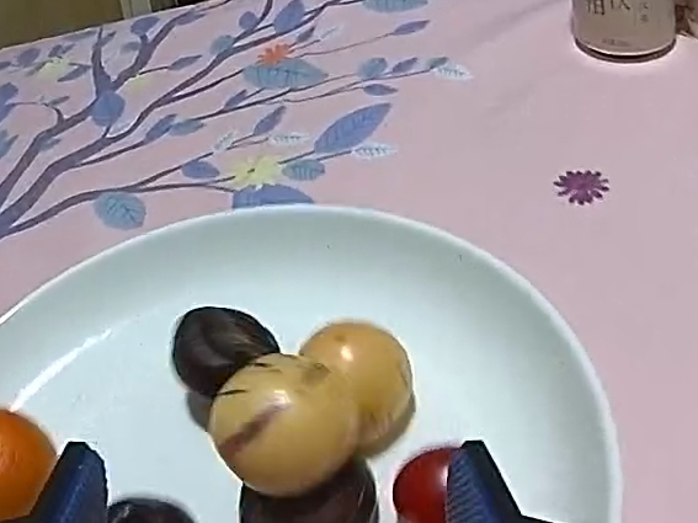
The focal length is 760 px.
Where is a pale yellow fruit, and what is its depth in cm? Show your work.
Pixel: (288, 426)
Endpoints: (222, 457), (356, 385)
Size in pixels = √((356 − 222)² + (457 − 385)²) = 152 px
True size ≈ 4.6 cm
Depth = focal length × true size / size in pixels = 760 × 4.6 / 152 = 23.0 cm
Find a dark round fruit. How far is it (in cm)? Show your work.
Pixel: (218, 345)
Endpoints: (176, 372), (253, 317)
Size in pixels = √((253 − 176)² + (372 − 317)²) = 95 px
True size ≈ 3.5 cm
Depth = focal length × true size / size in pixels = 760 × 3.5 / 95 = 28.0 cm
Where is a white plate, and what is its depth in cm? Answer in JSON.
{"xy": [532, 314], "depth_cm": 24.0}
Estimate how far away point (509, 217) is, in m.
0.331
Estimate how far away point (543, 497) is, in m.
0.208
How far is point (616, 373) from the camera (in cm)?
25.3
